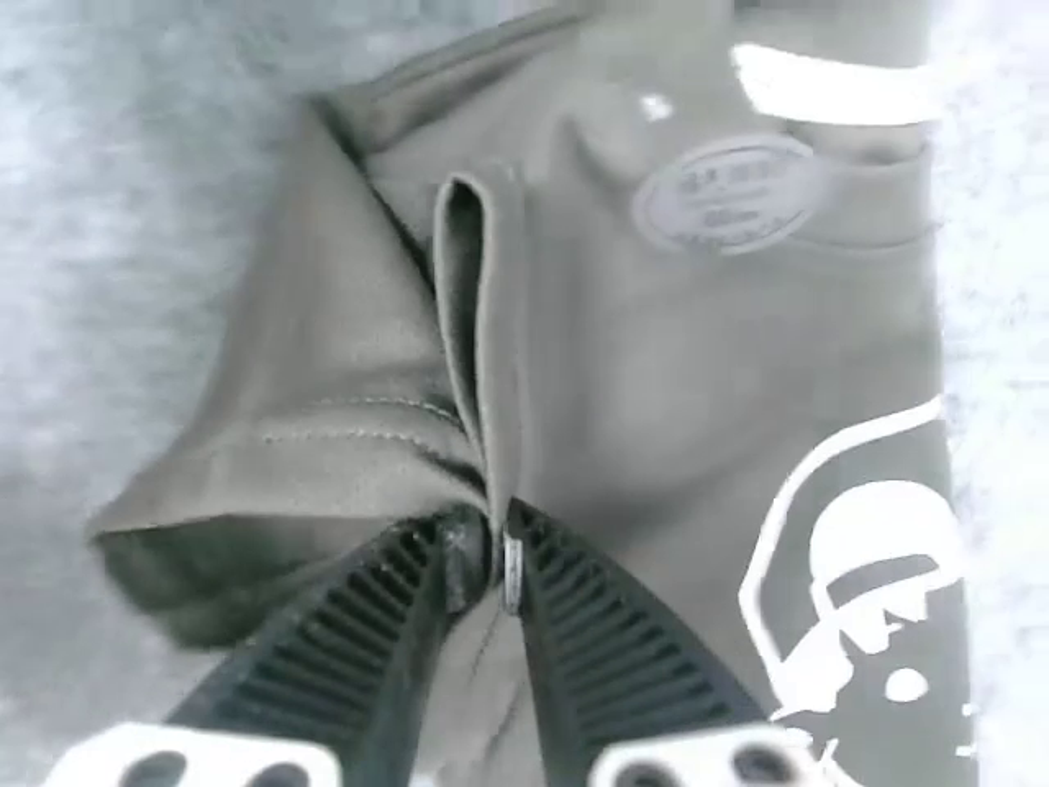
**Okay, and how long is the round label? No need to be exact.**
Roughly 4 cm.

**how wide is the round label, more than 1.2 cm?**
Yes.

